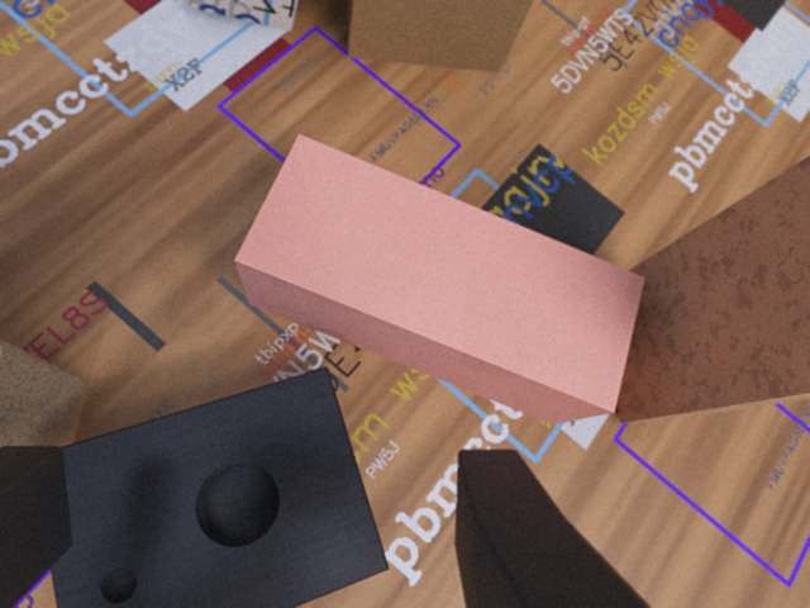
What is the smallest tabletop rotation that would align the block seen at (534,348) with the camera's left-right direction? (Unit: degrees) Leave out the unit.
20
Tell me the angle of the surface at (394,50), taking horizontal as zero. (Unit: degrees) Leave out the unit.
90
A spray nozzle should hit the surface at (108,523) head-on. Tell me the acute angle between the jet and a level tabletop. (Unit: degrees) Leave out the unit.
90
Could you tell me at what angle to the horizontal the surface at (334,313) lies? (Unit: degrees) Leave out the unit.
90
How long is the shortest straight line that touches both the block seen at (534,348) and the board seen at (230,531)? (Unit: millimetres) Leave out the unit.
12
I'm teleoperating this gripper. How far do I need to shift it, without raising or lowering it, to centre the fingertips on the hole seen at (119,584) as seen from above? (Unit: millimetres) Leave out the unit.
34
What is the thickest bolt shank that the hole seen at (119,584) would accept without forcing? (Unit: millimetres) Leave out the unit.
7
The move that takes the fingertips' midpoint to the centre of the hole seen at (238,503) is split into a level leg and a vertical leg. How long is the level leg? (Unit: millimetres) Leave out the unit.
8
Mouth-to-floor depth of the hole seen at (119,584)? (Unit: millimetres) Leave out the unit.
3
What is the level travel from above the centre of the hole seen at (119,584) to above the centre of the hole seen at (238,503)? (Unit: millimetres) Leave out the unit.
27
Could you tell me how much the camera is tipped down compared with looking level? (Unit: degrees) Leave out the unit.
71
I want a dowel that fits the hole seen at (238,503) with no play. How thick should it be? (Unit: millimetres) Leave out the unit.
17
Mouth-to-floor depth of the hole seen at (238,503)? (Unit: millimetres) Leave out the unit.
10
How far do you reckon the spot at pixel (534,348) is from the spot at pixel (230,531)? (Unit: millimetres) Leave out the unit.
81
